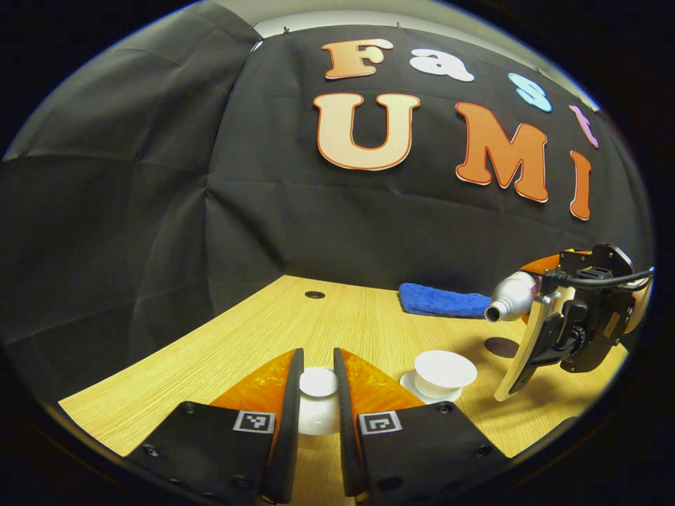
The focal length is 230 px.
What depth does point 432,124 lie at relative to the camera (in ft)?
1.753

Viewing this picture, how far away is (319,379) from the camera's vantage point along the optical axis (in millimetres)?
103

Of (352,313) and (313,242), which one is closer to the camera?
(352,313)

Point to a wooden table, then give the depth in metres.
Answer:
(230, 345), 0.284 metres

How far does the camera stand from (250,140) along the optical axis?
60.5cm

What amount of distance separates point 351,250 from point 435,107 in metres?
0.598

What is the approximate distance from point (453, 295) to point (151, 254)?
843 mm

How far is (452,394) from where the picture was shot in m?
0.188

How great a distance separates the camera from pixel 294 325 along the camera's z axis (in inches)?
16.04

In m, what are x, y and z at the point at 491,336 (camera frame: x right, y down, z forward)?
(0.367, 0.213, 0.400)

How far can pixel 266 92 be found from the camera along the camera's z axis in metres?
0.580

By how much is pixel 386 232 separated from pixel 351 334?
0.363m

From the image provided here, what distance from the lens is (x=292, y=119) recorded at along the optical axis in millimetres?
607

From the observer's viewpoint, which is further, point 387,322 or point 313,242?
point 313,242

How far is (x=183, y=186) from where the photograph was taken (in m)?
0.486

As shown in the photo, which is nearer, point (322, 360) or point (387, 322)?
point (322, 360)

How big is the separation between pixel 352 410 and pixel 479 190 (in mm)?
701

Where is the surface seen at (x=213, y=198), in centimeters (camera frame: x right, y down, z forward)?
(-37.7, -19.5, 59.9)
